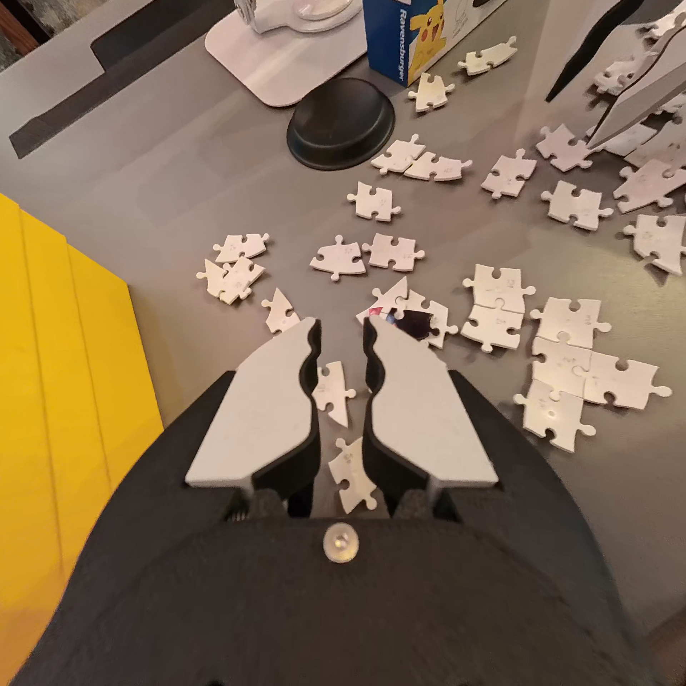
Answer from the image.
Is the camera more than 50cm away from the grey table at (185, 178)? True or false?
False.
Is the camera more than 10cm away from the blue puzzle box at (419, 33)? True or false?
True.
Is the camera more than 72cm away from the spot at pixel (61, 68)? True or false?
False.
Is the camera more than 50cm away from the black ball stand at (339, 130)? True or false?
False.
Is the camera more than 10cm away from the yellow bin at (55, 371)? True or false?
True.
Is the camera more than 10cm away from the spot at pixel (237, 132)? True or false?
True.
